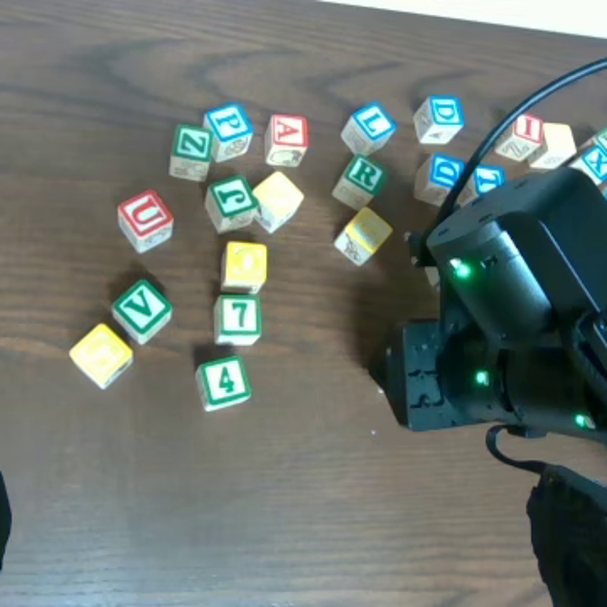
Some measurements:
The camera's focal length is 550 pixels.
Ranked by vertical place in the image, with rank 1 nearest the top edge, which of the yellow block at x=245, y=255 or the wooden block at x=102, y=354 has the higher-numbered rank? the wooden block
If the robot exchanged the positions of the yellow block at x=245, y=255 and the wooden block at x=102, y=354, would the yellow block at x=245, y=255 appear on the right or left of the wooden block at x=102, y=354? left
Would the left-right distance between the yellow block at x=245, y=255 and the wooden block at x=102, y=354 start shrinking if the yellow block at x=245, y=255 rolled toward the left of the picture? yes
